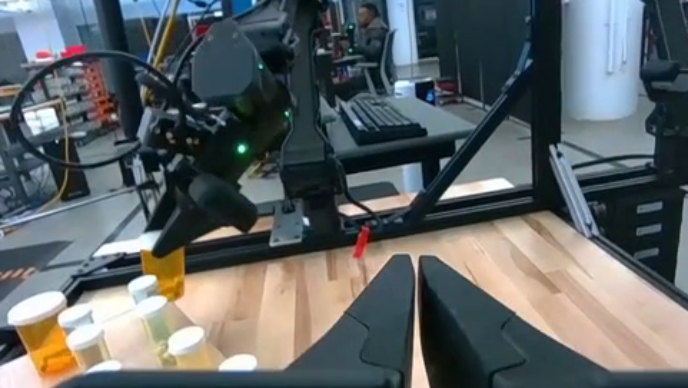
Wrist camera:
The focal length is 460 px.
How far into the scene is the point at x=364, y=108, counting from the camera?
A) 60.6 cm
B) 29.2 cm
C) 126.0 cm
D) 262.0 cm
C
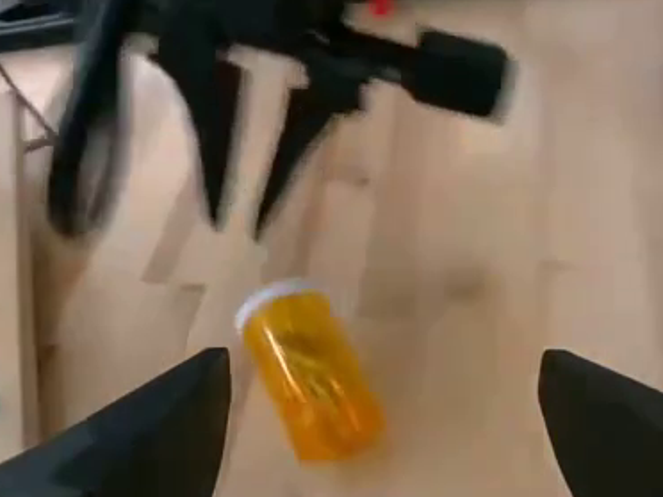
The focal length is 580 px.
How far into the scene is the point at x=159, y=301, counting from the camera?
A) 45.4 cm
B) 91.3 cm
C) 64.4 cm
D) 32.0 cm
D
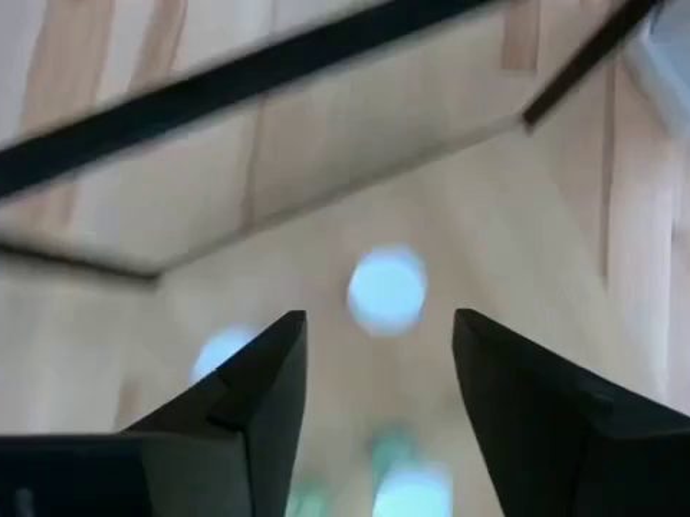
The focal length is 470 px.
How far into the scene is the point at x=122, y=94, counting from the camera?
A) 16.6 cm
B) 46.6 cm
C) 27.8 cm
D) 9.9 cm
C
